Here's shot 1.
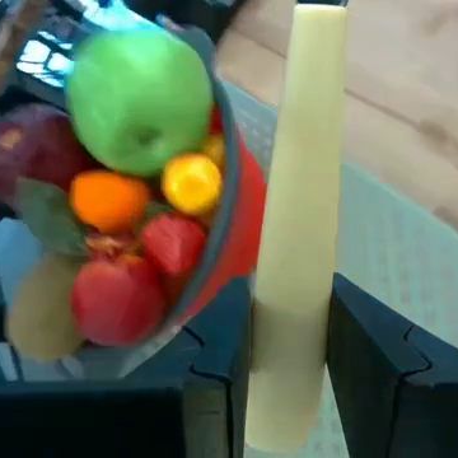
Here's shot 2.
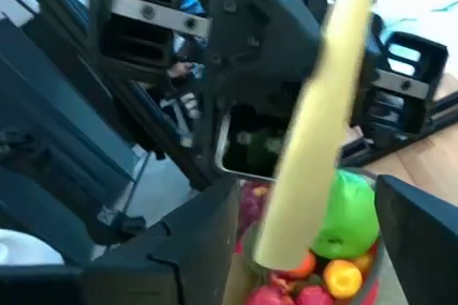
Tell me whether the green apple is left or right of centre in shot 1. Left.
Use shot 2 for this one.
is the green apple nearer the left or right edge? Right.
